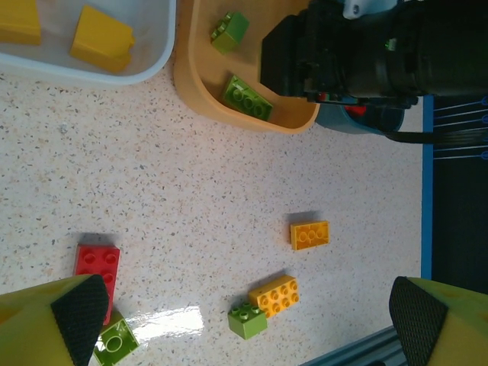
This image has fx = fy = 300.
In this picture, the green brick at <248, 322> is positioned, with respect to the red lego at <95, 259>, to the right.
For the yellow lego at <275, 296> to get to the red lego at <95, 259>, it must be dragged across the image to the left.
The vertical direction in the picture that takes the red lego at <95, 259> to the green brick at <248, 322> is down.
In terms of distance from the viewer, the yellow lego at <275, 296> is, compared with the red lego at <95, 259>, farther.
